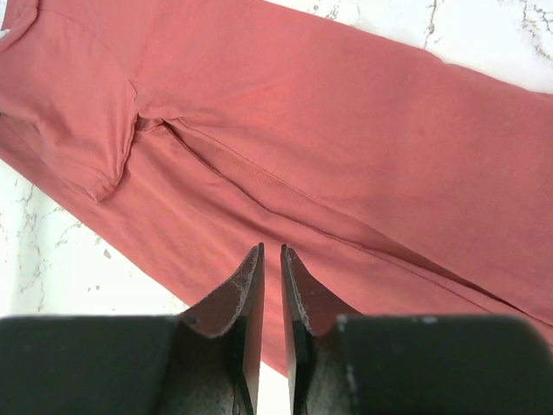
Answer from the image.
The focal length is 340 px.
### How far does the spot at [448, 313] lie from the point of view of this shot in centimetres? Number only.
21.8

### How far does the short sleeve at [77, 120] lie from the point of view of this shot in centimetres? Number only.
33.4

### How far does the spot at [451, 121] lie from the point of view of this shot in centimetres? Number only.
22.2

